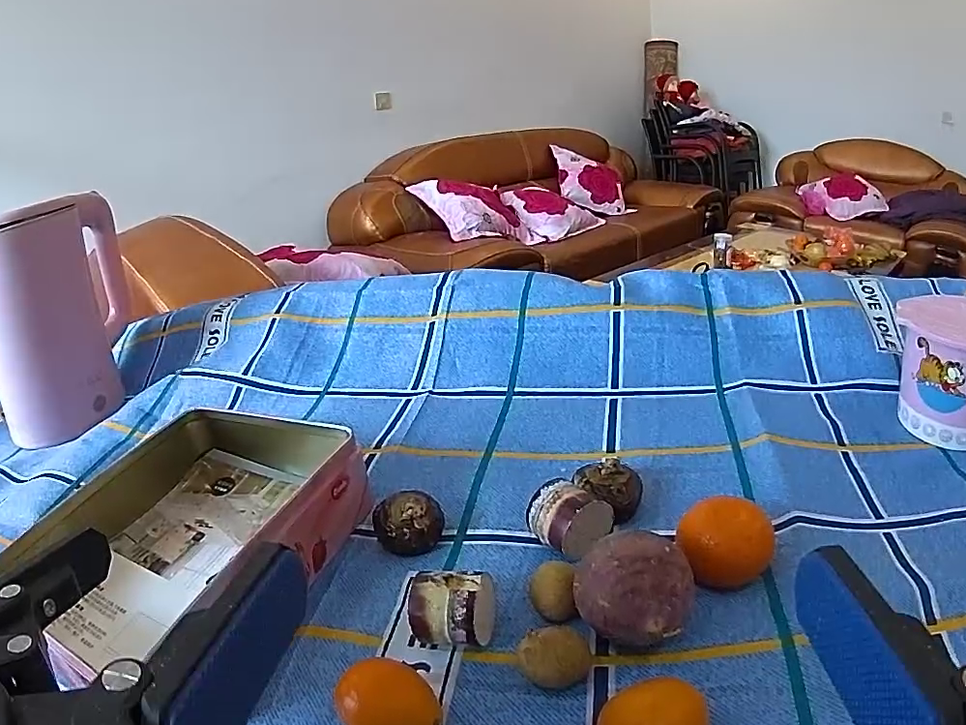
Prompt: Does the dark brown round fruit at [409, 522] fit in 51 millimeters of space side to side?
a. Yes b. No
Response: a

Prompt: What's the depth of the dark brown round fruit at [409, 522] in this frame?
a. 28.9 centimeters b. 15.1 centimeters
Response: a

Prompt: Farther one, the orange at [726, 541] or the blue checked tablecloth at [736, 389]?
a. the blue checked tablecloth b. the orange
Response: a

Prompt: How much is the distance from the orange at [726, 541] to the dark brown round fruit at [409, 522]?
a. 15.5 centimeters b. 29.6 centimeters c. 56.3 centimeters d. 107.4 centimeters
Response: a

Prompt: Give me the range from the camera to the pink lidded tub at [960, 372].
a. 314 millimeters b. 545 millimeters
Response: a

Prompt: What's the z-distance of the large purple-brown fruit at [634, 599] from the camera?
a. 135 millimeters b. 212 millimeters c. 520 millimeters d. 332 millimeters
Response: b

